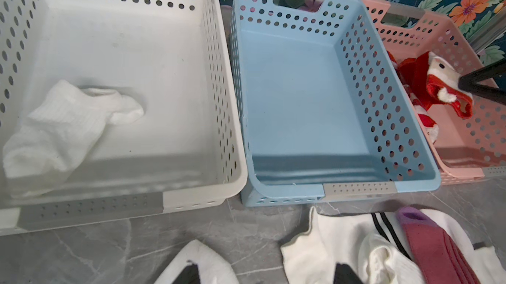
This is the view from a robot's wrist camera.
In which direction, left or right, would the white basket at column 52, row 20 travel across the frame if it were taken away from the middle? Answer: Left.
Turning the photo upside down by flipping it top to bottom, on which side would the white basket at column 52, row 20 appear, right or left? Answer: Left.
